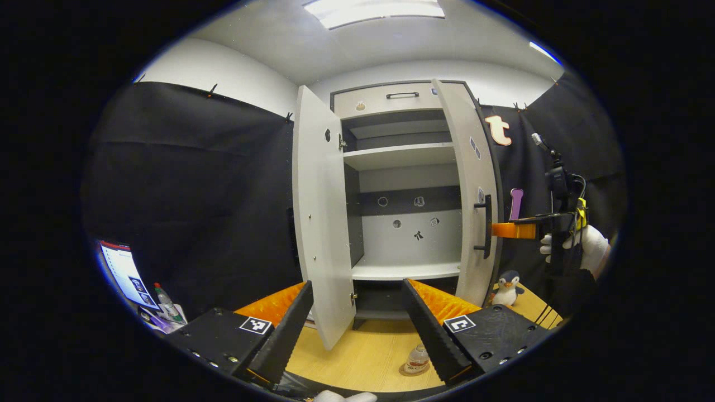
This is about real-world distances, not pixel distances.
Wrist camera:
Q: If I drew a straight line from the point at [448, 302] to the point at [408, 271], how long would it be? Answer in a sentence.
A: The point at [408, 271] lies at a distance from the point at [448, 302] of about 48.4 cm.
Q: If I drew a straight line from the point at [326, 223] to the point at [296, 92], how long would it be? Answer in a sentence.
A: The point at [296, 92] lies at a distance from the point at [326, 223] of about 190.7 cm.
Q: If I drew a straight line from the point at [362, 136] to the point at [382, 232], how long would it be? Answer in a sentence.
A: The point at [382, 232] lies at a distance from the point at [362, 136] of about 46.9 cm.
